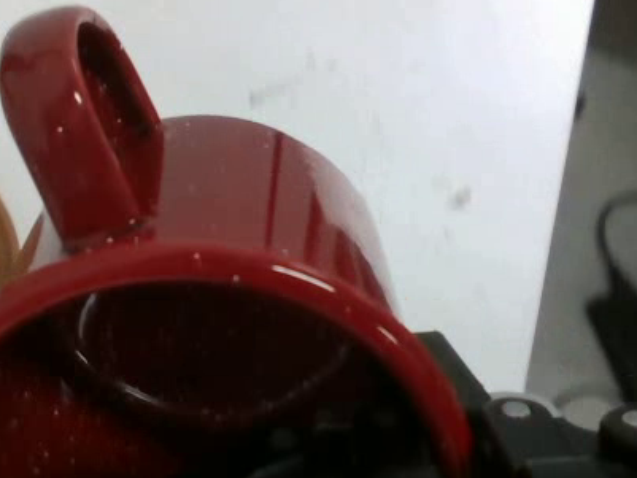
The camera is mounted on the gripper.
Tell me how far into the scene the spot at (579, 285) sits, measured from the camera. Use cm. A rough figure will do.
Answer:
approximately 138 cm
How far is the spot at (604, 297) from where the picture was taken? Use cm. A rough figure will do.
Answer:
approximately 138 cm
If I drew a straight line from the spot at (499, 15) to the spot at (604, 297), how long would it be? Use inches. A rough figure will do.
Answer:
approximately 37 in
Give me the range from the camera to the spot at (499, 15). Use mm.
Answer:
approximately 508 mm
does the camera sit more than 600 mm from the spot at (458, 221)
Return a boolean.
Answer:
false
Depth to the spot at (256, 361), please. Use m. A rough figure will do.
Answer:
approximately 0.23 m
